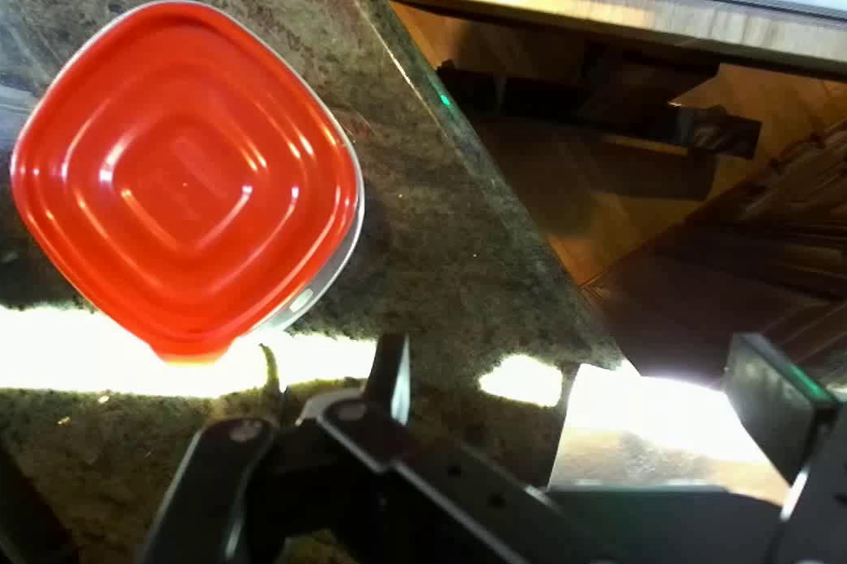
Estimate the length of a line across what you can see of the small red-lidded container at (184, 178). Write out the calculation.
True size ≈ 16.8 cm
Edge pixels: (67, 63), (311, 306)
Size in the image = √((311 - 67)² + (306 - 63)²) = 344 px
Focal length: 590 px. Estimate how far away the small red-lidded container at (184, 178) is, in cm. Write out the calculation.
Depth = focal length × true size / size in the image = 590 × 16.8 / 344 = 28.8 cm
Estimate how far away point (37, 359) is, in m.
0.420
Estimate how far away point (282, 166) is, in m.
0.302
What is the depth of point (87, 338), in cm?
41.5
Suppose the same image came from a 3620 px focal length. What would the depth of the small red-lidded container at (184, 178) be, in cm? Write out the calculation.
Depth = focal length × true size / size in the image = 3620 × 16.8 / 344 = 176.8 cm
